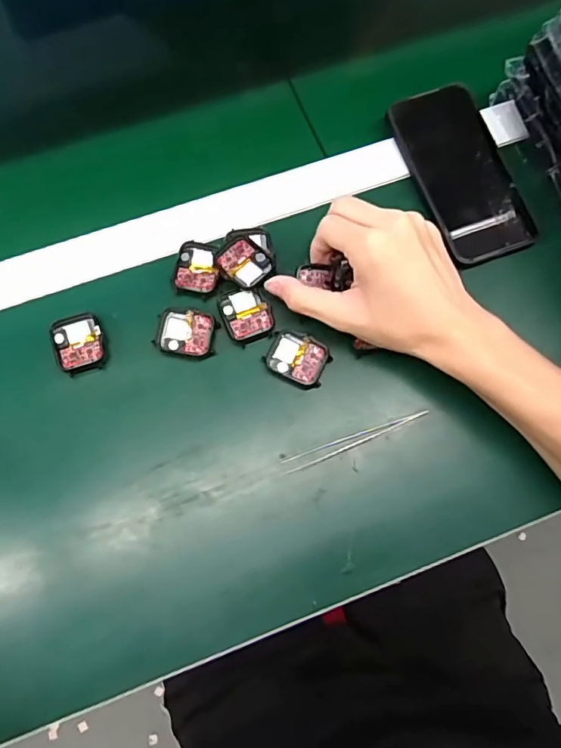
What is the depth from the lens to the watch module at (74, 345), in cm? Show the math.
Edge pixels: (71, 317), (87, 370)
Real size across the line of sight ~ 4.3 cm
Size in the image = sqrt((87 - 71)**2 + (370 - 317)**2) = 55 px
Focal length ~ 520 px
Depth = focal length * real size / size in the image = 520 * 4.3 / 55 = 40.7 cm
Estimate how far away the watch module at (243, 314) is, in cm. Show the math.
Edge pixels: (237, 291), (256, 340)
Real size across the line of sight ~ 4.1 cm
Size in the image = sqrt((256 - 237)**2 + (340 - 291)**2) = 53 px
Depth = focal length * real size / size in the image = 520 * 4.1 / 53 = 40.2 cm
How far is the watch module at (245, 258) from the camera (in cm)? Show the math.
Edge pixels: (223, 245), (268, 278)
Real size across the line of sight ~ 4.5 cm
Size in the image = sqrt((268 - 223)**2 + (278 - 245)**2) = 56 px
Depth = focal length * real size / size in the image = 520 * 4.5 / 56 = 41.8 cm
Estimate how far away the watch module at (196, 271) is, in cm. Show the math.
Edge pixels: (196, 242), (196, 294)
Real size across the line of sight ~ 4.2 cm
Size in the image = 294 - 242 = 52 px
Depth = focal length * real size / size in the image = 520 * 4.2 / 52 = 42.0 cm
